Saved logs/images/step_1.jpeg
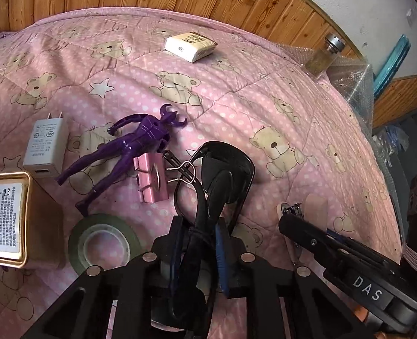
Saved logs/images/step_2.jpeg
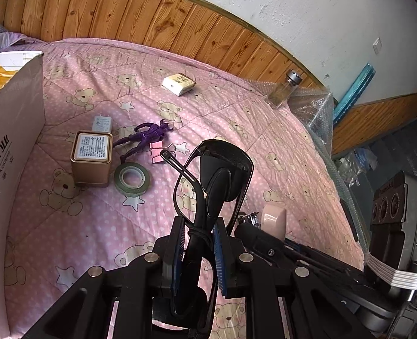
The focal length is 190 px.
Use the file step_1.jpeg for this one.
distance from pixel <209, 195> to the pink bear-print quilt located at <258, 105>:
17.1 centimetres
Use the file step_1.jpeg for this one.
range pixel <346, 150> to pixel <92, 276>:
43.8 centimetres
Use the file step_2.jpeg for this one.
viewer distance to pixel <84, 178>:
17.7 centimetres
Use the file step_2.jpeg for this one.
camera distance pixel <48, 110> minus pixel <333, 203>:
-30.3 centimetres
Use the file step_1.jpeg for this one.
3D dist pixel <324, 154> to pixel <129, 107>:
28.2 centimetres
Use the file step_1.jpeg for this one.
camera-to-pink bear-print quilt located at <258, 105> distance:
23.6 centimetres
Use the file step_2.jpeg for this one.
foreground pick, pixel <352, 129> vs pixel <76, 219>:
pixel <76, 219>
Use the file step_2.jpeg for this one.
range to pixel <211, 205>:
11.7 centimetres
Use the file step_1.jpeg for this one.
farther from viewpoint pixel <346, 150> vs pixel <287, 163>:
pixel <346, 150>
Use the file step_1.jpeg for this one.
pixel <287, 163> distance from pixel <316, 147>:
10.6 centimetres
